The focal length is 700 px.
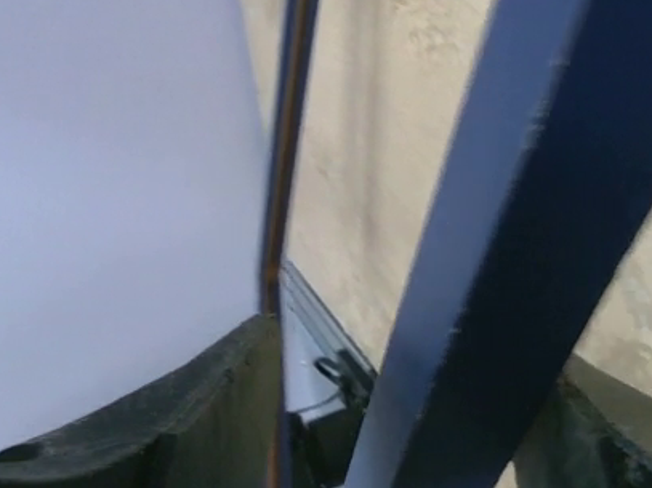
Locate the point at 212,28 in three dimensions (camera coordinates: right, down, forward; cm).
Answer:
(-11.9, -23.0, 74.2)

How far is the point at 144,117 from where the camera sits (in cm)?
75.2

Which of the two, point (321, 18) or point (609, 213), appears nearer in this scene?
point (609, 213)

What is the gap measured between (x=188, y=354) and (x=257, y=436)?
2.527 feet

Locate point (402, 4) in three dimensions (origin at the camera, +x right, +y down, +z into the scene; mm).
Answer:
(42, -130, 368)

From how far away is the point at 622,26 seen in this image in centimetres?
6.8

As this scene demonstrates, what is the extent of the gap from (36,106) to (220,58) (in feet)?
0.621

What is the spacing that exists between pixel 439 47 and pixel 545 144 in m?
0.279

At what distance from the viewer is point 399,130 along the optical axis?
0.418m

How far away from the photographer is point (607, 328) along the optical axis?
0.269 meters

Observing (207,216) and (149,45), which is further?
(207,216)

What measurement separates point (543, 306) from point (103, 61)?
2.306 ft

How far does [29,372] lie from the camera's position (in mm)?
809

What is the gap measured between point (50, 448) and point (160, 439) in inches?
0.45

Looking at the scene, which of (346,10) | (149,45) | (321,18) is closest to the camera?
(346,10)

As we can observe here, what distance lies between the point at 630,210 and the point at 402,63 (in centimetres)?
32.1

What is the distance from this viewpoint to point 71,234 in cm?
77.1

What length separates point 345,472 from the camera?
0.594 m

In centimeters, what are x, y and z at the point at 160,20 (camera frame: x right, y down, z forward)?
(-16.8, -23.1, 72.3)

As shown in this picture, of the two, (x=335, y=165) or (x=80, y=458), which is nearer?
(x=80, y=458)

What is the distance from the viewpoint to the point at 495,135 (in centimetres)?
8.5

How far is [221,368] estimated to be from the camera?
107 millimetres

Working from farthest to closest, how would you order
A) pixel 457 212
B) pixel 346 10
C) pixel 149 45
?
1. pixel 149 45
2. pixel 346 10
3. pixel 457 212
